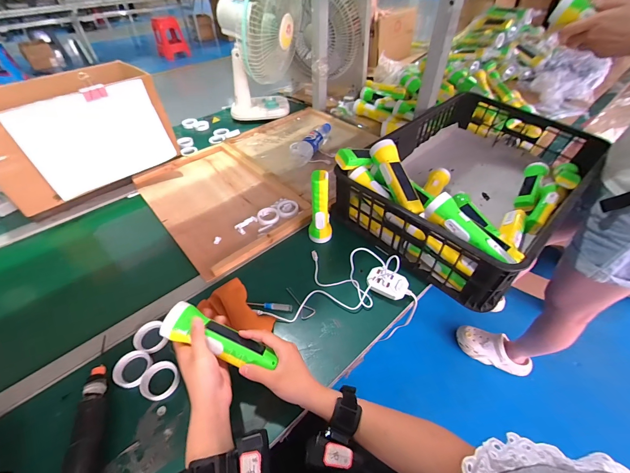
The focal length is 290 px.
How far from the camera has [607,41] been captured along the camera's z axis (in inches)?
20.27

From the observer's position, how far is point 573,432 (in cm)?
122.5

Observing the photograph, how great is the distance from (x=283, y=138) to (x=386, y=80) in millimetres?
615

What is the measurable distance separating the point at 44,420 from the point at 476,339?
142.0cm

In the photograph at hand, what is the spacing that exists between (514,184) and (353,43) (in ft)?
2.513

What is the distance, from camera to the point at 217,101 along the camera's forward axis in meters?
2.580

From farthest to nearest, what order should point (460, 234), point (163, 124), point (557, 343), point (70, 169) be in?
point (557, 343), point (163, 124), point (70, 169), point (460, 234)

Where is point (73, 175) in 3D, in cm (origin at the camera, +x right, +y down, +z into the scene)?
(-61.7, -15.5, 73.5)

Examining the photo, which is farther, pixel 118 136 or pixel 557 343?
pixel 557 343

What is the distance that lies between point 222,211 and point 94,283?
1.818ft

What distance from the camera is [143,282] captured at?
3.323 feet

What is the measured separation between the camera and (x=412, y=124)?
2.578 feet

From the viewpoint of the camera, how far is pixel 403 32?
1433 millimetres

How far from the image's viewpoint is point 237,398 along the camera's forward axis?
442mm

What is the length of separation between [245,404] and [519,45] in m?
1.808

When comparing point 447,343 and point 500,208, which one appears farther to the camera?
point 447,343

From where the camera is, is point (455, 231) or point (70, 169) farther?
point (70, 169)

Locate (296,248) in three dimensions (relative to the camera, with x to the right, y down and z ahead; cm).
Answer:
(-4.4, 2.8, 68.2)

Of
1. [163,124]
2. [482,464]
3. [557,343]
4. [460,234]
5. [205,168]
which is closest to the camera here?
[482,464]

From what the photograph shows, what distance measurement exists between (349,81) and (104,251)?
1129mm

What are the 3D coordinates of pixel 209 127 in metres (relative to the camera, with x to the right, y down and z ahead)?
(-0.411, -0.426, 1.124)

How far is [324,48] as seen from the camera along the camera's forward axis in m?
1.023

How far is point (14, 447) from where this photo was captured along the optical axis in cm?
39.7
